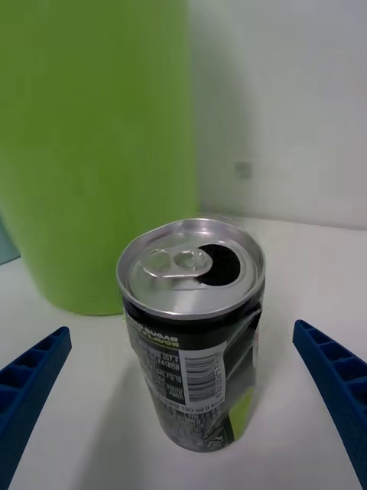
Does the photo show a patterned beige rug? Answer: No.
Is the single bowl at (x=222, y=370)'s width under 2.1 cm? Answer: No single bowl in this image.
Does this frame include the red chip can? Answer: No.
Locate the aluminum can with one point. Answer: (x=193, y=338)
